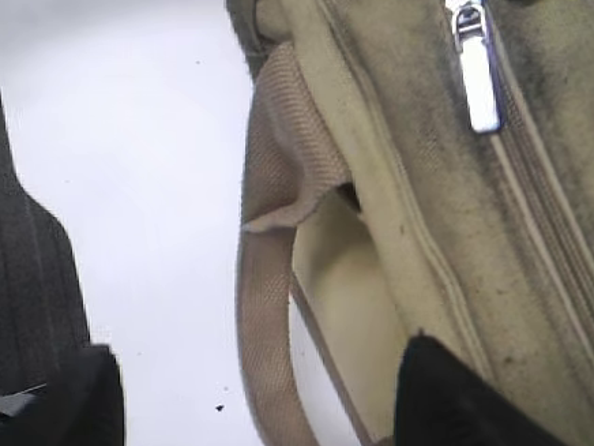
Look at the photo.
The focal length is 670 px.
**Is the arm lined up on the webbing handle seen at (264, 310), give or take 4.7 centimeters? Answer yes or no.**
No

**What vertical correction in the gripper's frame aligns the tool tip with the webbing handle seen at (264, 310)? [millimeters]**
down 75

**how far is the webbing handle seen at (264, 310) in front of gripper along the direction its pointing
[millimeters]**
168

